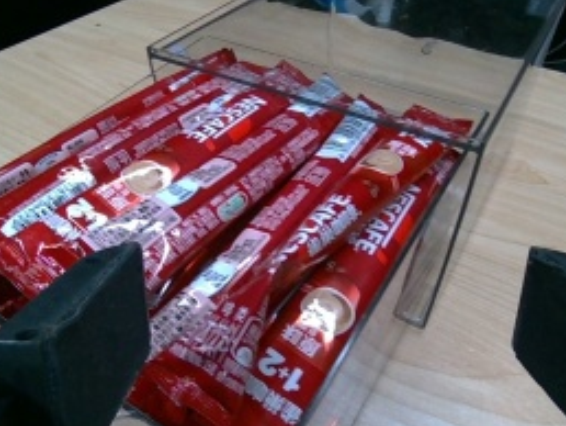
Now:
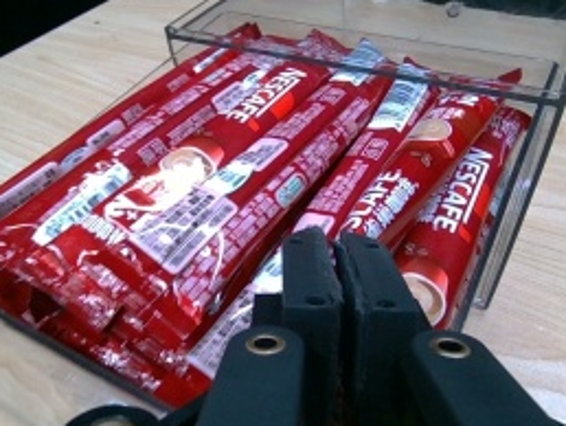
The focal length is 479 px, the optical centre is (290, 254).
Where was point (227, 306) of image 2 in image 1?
[164, 303]
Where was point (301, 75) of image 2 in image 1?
[261, 103]
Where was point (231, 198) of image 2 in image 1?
[176, 210]
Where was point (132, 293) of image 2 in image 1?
hidden
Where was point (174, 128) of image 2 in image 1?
[140, 141]
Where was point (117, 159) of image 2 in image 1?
[85, 165]
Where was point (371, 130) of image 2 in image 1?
[318, 158]
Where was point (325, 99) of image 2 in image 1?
[278, 128]
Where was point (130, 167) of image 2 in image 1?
[95, 174]
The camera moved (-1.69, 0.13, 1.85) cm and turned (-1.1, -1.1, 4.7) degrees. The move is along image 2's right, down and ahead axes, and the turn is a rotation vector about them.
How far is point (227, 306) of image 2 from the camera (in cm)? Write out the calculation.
Match in image 1: (164, 303)
Lens distortion: small
Without the rotation = (164, 303) rotated by (1.1, 1.1, -4.7) degrees = (178, 303)
Parallax in x = 178 - 227 = -49 px
Pixels from centre = 178 - 290 = -112 px
Depth = (focal length * move right - pixels from centre * move ahead) / parallax = (479 * (-1.69) - (-112) * 1.85) / (-49) = (-809.51 - (-207.2)) / (-49) = -602.31 / (-49) = 12.3 cm
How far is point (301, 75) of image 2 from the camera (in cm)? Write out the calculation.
Match in image 1: (261, 103)
Lens distortion: small
Without the rotation = (261, 103) rotated by (1.1, 1.1, -4.7) degrees = (257, 96)
Parallax in x = 257 - 301 = -44 px
Pixels from centre = 257 - 290 = -33 px
Depth = (focal length * move right - pixels from centre * move ahead) / parallax = (479 * (-1.69) - (-33) * 1.85) / (-44) = (-809.51 - (-61.05)) / (-44) = -748.46 / (-44) = 17.0 cm
